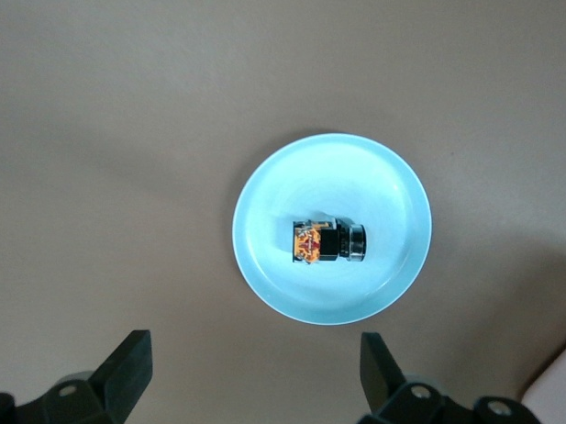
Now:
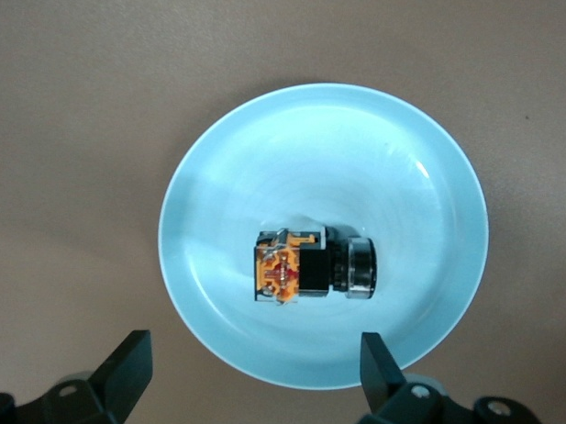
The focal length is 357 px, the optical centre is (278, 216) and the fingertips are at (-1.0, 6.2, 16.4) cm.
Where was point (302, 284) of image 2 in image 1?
[321, 251]
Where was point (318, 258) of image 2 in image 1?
[332, 235]
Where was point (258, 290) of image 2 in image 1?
[294, 255]
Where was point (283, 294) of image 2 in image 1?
[310, 257]
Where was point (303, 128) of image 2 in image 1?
[321, 158]
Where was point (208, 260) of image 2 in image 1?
[259, 240]
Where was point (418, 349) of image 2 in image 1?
[390, 298]
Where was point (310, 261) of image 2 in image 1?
[327, 237]
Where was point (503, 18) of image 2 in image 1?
[435, 98]
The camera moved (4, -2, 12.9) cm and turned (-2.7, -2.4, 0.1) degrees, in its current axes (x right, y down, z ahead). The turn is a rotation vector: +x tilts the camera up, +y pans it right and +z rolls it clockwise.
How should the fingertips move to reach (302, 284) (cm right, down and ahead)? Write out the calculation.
In image 1: (321, 251)
Lens distortion: small
Corrected for the turn = (321, 251) rotated by (2.7, 2.4, -0.1) degrees = (336, 234)
Shift in y = 234 - 284 = -50 px
Pixels from centre = 234 - 216 = 18 px
Depth = (focal length * move down - pixels from centre * move ahead) / shift = (357 * (-2) - 18 * 12.9) / (-50) = (-714 - 232.2) / (-50) = -946.2 / (-50) = 18.9 cm
Right of the camera = (x - centre x) * depth / focal length = (302 - 278) * 18.9 / 357 = 1.3 cm
Down from the camera = (y - centre y) * depth / focal length = (284 - 216) * 18.9 / 357 = 3.6 cm
From the fingertips = (right, down, depth) - fingertips = (1.3, 3.6, 18.9) - (-1.0, 6.2, 16.4) = (2.3, -2.6, 2.5) cm
Is that point where the fingertips would close? no
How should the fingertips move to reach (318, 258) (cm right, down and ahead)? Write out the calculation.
In image 1: (332, 235)
Lens distortion: small
Corrected for the turn = (332, 235) rotated by (2.7, 2.4, -0.1) degrees = (347, 218)
Shift in y = 218 - 258 = -40 px
Pixels from centre = 218 - 216 = 2 px
Depth = (focal length * move down - pixels from centre * move ahead) / shift = (357 * (-2) - 2 * 12.9) / (-40) = (-714 - 25.8) / (-40) = -739.8 / (-40) = 18.5 cm
Right of the camera = (x - centre x) * depth / focal length = (318 - 278) * 18.5 / 357 = 2.1 cm
Down from the camera = (y - centre y) * depth / focal length = (258 - 216) * 18.5 / 357 = 2.2 cm
From the fingertips = (right, down, depth) - fingertips = (2.1, 2.2, 18.5) - (-1.0, 6.2, 16.4) = (3.1, -4.0, 2.1) cm
Is that point where the fingertips would close? no
